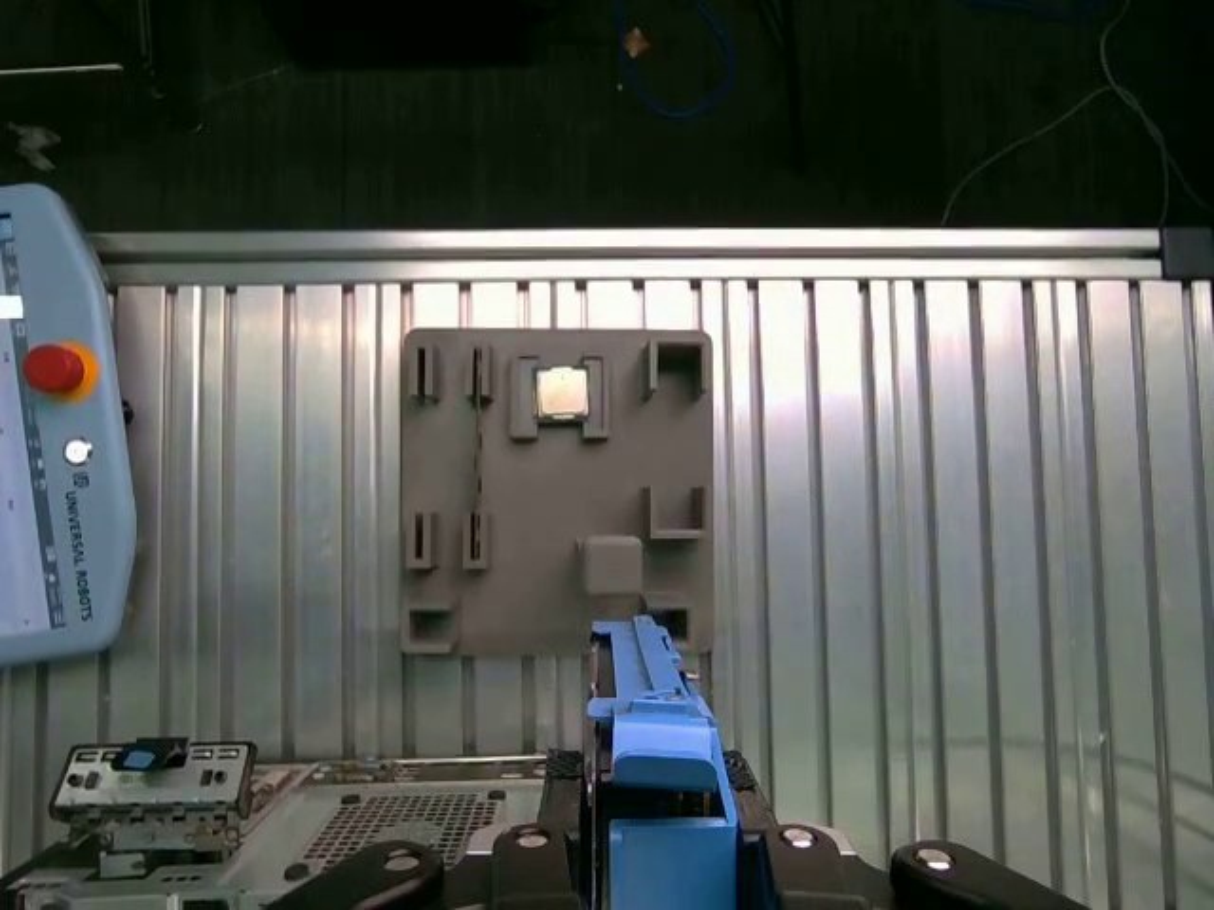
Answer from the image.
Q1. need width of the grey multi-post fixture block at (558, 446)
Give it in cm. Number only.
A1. 20.1

